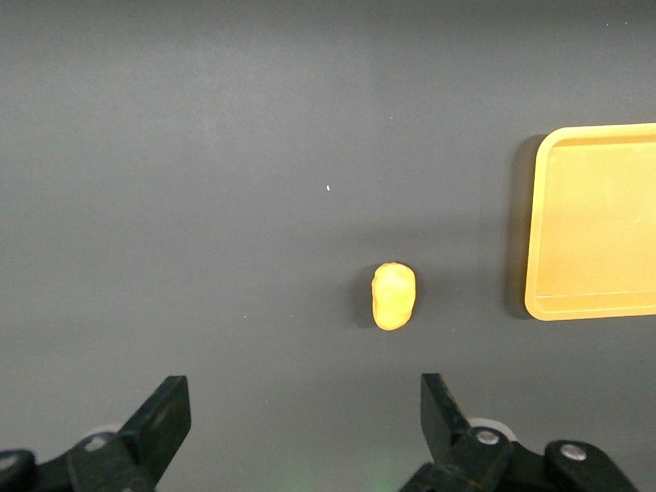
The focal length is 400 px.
### Find the distance between the point at (601, 272) and the point at (188, 70). Report lengths in inches. Roughly is fine.
25 inches

### how far apart the point at (560, 269) and the point at (327, 393)
Report lengths in inches. Roughly is fine.
15 inches

### Length of the straight line joining the point at (625, 16) and the point at (499, 268)? Report lengths in inches. Roughly is fine.
14 inches

### what is distance of the point at (606, 414) to the camera
Report lengths in inches. Roughly is fine.
25 inches

